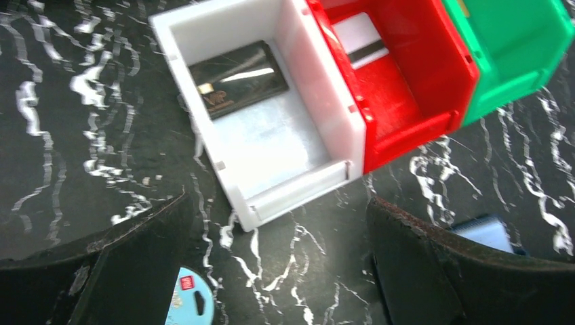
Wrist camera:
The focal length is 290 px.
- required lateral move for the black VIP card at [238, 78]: Left
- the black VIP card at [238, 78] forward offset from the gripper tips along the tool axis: 0.173 meters
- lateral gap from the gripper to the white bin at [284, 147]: 0.005 meters right
